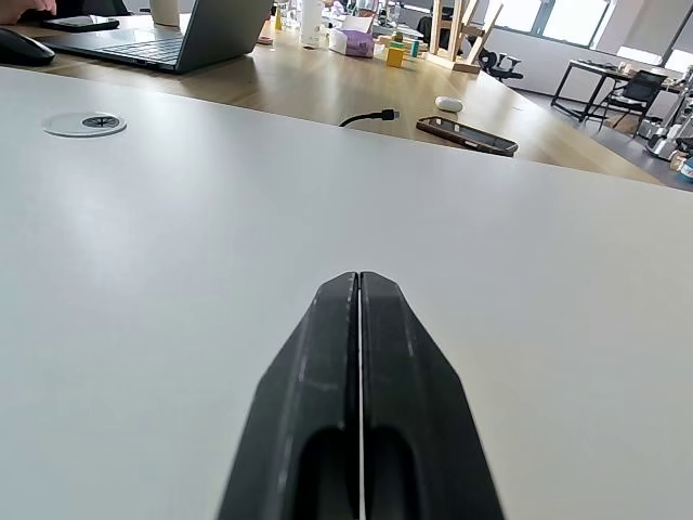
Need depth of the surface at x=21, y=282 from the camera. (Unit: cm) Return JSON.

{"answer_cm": 15.4}

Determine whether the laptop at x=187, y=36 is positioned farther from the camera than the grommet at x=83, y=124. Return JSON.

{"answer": true}

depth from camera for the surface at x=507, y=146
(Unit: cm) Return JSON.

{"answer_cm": 51.5}

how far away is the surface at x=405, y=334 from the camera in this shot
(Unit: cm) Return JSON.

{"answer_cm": 6.8}

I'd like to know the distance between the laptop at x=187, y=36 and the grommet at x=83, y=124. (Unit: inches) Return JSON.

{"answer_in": 11.7}

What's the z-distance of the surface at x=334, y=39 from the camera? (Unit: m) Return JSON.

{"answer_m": 1.158}

